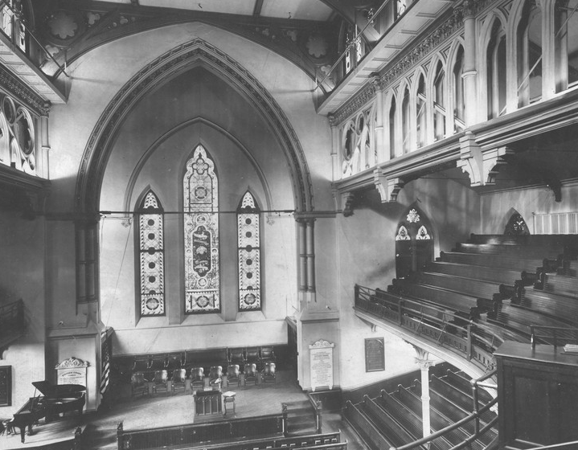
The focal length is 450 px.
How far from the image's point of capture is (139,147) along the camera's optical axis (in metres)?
16.5

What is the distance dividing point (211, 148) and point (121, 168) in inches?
129

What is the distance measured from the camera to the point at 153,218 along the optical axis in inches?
666

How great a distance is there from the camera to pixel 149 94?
595 inches

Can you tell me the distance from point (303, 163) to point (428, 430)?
8.21 meters

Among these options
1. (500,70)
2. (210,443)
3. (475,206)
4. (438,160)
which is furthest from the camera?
(475,206)

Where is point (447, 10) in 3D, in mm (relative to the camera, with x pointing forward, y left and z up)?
(7801, -2766, 3755)

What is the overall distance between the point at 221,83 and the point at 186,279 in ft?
24.5

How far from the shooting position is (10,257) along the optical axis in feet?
40.4

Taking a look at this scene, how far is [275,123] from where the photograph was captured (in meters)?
14.2

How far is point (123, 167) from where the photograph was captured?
16.4m

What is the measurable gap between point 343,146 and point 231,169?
518 centimetres

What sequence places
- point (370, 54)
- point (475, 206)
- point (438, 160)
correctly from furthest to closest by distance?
point (475, 206) > point (370, 54) > point (438, 160)

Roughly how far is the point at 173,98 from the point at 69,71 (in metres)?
4.33

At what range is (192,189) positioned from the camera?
17.2 m

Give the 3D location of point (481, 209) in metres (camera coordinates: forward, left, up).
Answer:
(16.62, -7.18, 0.58)

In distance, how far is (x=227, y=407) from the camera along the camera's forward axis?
13.0m

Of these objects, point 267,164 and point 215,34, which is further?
point 267,164

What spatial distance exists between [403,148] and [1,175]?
8742 mm

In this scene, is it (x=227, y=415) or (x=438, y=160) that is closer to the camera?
(x=438, y=160)

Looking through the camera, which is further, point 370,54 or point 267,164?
point 267,164

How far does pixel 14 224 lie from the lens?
12.3 metres

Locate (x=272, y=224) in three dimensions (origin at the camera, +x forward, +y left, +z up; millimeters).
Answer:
(17443, 647, 17)
